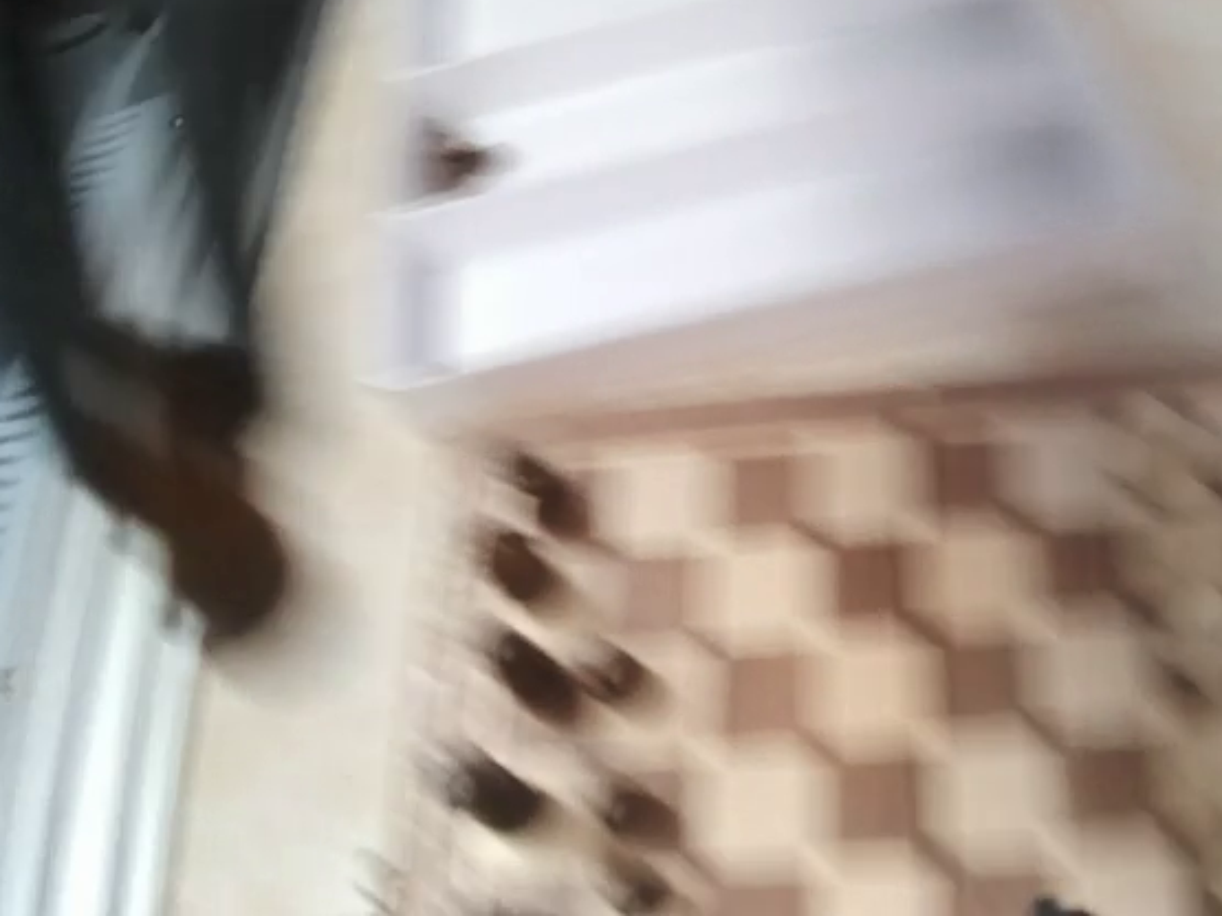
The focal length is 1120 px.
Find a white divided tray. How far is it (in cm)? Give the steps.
Position in the image: (789, 100)
Opposite edges: (397, 173), (1079, 47)
Size in pixels = sqrt((1079 - 397)^2 + (173 - 47)^2) = 694 px
Physical size ≈ 28.1 cm
Distance = focal length * physical size / size in pixels = 1120 * 28.1 / 694 = 45.3 cm
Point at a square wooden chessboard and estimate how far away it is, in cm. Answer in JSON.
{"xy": [985, 646], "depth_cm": 28.6}
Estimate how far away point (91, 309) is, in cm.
9.7
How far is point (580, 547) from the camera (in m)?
0.326
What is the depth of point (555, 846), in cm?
28.0
